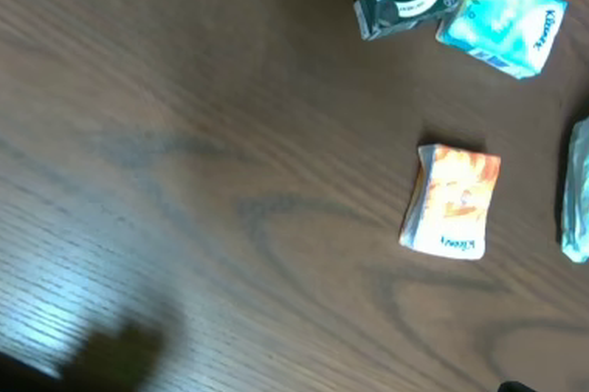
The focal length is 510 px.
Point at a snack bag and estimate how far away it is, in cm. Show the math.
Pixel: (459, 172)
Endpoints: (440, 254), (461, 151)
Apparent span = sqrt((461 - 440)**2 + (254 - 151)**2) = 105 px
Actual span ~ 7.1 cm
Depth = focal length * actual span / apparent span = 510 * 7.1 / 105 = 34.5 cm
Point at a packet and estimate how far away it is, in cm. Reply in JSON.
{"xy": [504, 25], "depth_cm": 33.7}
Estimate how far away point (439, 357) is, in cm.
38.1
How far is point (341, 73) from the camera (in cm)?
35.2
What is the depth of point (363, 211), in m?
0.362
